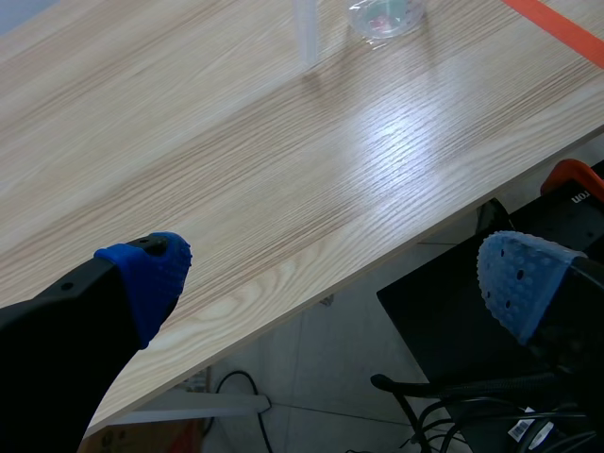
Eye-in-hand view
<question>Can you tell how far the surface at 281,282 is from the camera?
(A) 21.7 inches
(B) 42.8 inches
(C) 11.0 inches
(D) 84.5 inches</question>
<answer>(C)</answer>
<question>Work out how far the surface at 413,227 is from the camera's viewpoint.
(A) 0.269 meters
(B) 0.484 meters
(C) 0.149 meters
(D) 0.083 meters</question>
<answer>(A)</answer>
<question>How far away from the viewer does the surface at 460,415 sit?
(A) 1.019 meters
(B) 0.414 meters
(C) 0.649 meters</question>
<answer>(B)</answer>
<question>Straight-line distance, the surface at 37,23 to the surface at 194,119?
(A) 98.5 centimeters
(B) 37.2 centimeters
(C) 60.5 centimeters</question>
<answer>(B)</answer>
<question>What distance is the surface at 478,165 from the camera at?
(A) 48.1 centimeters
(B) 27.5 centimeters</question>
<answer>(B)</answer>
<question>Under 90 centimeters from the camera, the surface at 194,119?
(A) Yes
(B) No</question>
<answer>(A)</answer>
